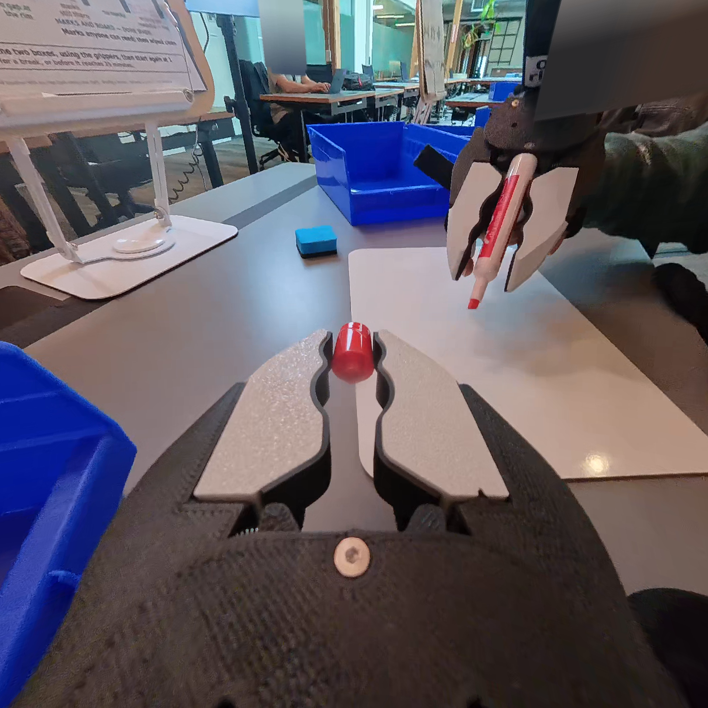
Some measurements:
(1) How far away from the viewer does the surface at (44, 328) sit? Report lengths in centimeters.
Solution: 28.2
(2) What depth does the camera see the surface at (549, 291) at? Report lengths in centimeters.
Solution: 32.9
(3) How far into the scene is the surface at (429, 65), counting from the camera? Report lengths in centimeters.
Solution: 93.8
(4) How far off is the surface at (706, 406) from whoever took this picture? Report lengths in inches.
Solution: 8.5
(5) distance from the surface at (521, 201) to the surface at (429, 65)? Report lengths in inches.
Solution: 42.6
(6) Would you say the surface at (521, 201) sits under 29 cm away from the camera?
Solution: Yes
